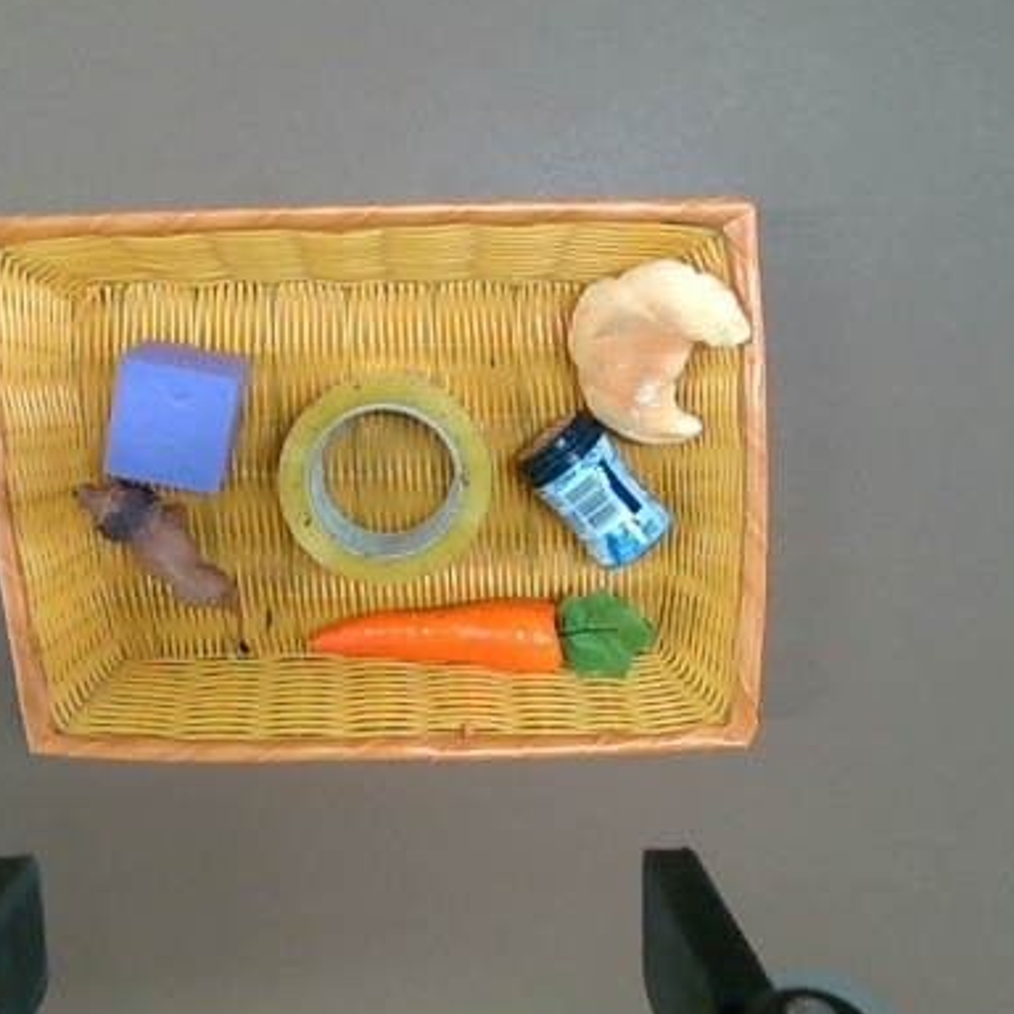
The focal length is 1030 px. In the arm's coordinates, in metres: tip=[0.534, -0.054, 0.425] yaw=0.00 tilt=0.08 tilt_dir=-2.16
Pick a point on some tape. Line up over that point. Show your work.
Tape: pixel (381, 476)
Going straight down, the gripper lands at: (418, 465)
Gap right in the picture ≈ -0.021 m
Gap up in the picture ≈ -0.006 m
Picture right, in the arm's axes = (cos(yaw), sin(yaw)) = (cos(0.00), sin(0.00)) = (1.000, 0.000)
Picture up, in the arm's axes = (-sin(yaw), cos(yaw)) = (0.000, 1.000)
Move = gap right × picture right + gap up × picture up = -0.021 × (1.000, 0.000) + (-0.006) × (0.000, 1.000) = (-0.021, -0.006) m
Target = tip + move = (0.534, -0.054) + (-0.021, -0.006) = (0.513, -0.060) m
Distance to move = √((-0.021)² + (-0.006)²) = 0.022 m
Already lined up (within 0.02 m)? 0.022 ≥ 0.02, so no
